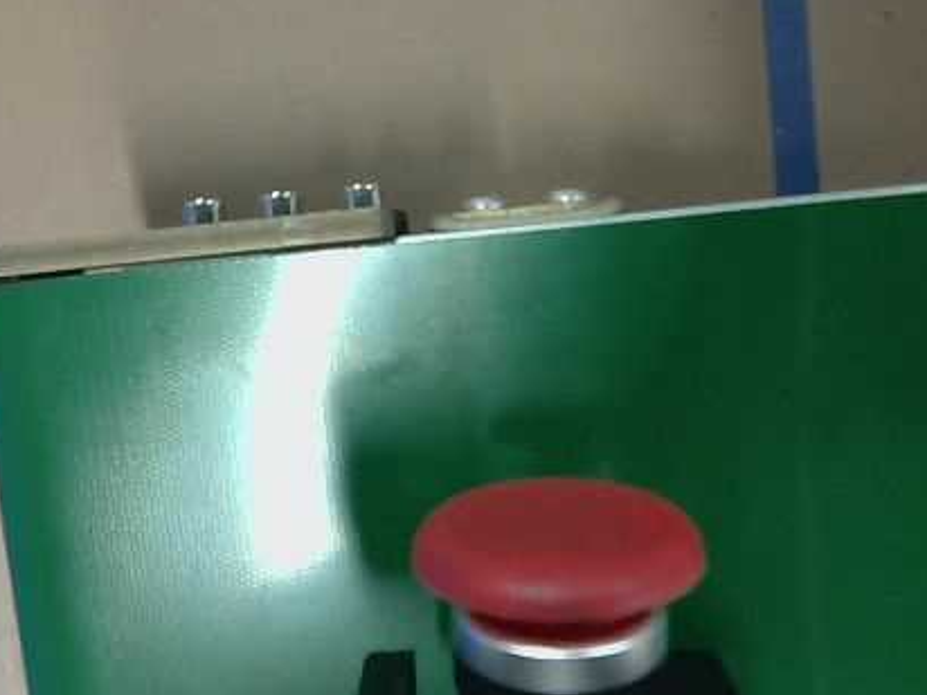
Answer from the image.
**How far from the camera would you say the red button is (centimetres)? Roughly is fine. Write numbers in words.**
Fourteen centimetres.

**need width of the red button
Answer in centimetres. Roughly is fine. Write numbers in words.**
Four centimetres.

